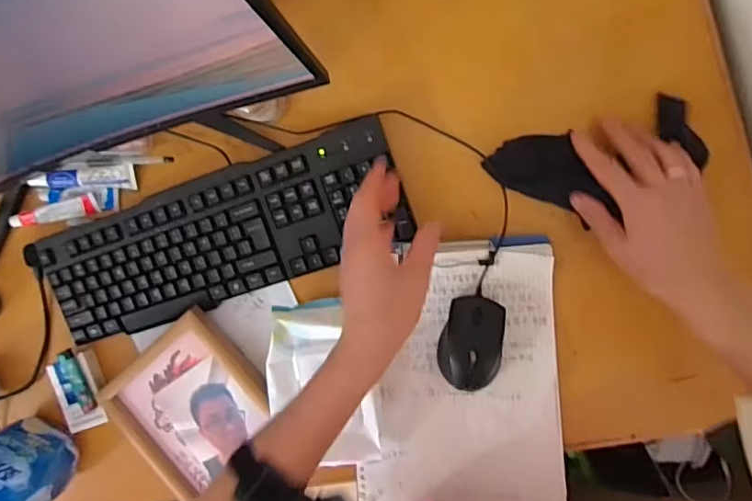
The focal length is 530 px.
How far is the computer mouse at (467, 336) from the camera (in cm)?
55.3
